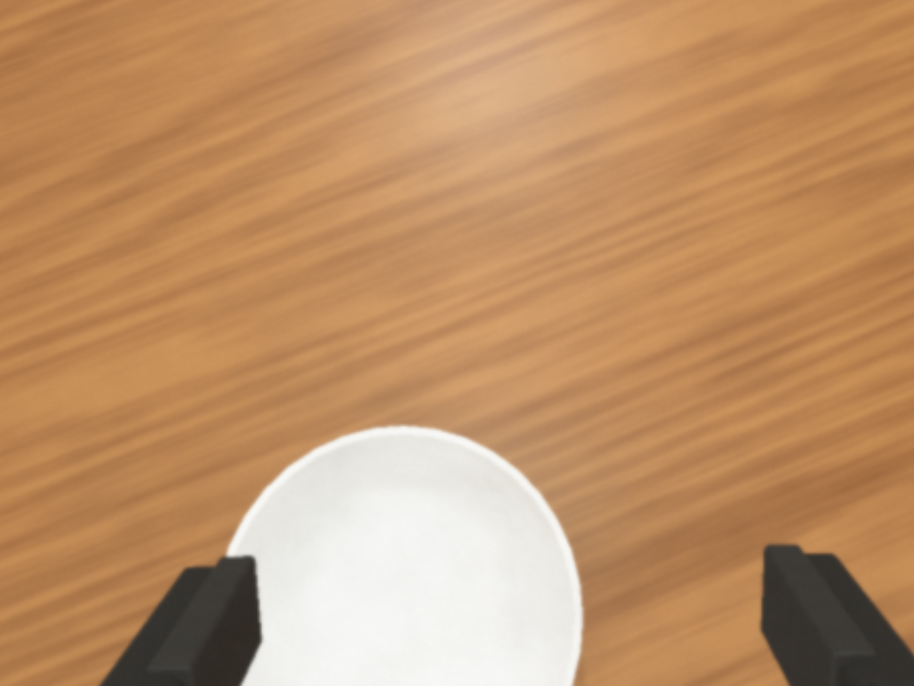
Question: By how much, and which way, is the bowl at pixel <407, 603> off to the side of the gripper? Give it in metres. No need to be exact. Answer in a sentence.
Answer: The lateral move that lines the hand up with the bowl at pixel <407, 603> is 0.05 m left.

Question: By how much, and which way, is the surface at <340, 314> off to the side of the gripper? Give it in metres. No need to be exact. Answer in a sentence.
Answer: The lateral move that lines the hand up with the surface at <340, 314> is 0.08 m left.

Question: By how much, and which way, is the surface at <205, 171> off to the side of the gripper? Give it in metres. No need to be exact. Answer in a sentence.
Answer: The lateral move that lines the hand up with the surface at <205, 171> is 0.16 m left.

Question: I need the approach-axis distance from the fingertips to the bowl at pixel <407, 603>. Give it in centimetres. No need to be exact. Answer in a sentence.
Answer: In the pointing direction, the distance still to close between the jaws and the bowl at pixel <407, 603> is 19 cm.

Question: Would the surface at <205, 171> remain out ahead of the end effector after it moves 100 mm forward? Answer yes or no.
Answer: Yes

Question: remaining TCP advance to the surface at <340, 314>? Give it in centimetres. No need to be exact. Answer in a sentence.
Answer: The forward distance from the fingertips along the gripper's axis to the surface at <340, 314> is 25 cm.

